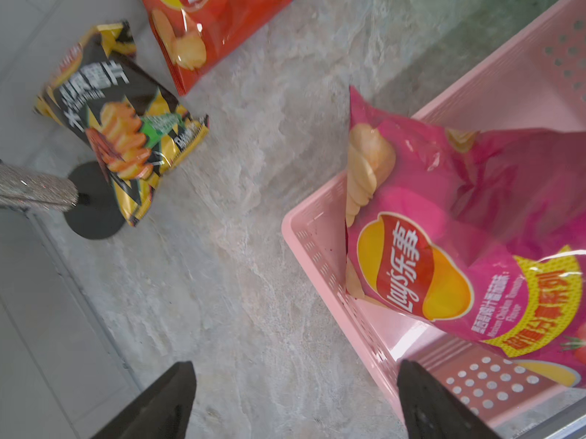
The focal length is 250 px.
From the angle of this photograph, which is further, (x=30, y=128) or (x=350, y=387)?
(x=30, y=128)

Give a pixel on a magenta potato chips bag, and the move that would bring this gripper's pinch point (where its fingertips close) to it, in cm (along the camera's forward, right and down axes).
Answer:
[489,247], offset (4.8, 11.4, -3.8)

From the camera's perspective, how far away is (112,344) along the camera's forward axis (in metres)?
0.385

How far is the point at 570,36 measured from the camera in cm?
23.7

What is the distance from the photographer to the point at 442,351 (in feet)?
0.935

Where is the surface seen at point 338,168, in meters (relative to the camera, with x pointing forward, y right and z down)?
(0.318, 0.060, -0.061)

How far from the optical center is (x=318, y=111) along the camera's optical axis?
12.74 inches

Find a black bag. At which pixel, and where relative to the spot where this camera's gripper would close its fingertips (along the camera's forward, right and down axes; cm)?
[114,120], offset (19.8, -20.7, -16.0)

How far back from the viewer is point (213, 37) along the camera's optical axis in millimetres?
313

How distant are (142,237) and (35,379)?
0.213 m

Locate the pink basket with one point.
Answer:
[313, 242]

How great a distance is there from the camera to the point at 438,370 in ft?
0.906

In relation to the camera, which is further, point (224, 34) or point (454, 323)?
point (224, 34)

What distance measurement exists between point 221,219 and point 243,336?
0.155 metres

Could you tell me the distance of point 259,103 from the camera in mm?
337

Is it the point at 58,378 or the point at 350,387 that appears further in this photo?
the point at 58,378

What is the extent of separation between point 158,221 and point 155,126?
0.130 metres

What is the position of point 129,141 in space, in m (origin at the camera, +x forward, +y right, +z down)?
(0.296, -0.191, -0.086)

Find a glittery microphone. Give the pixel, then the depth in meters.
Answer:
(13, 186), 0.252 meters

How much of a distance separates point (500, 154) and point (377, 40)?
22.7 cm

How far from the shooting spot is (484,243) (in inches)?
5.67
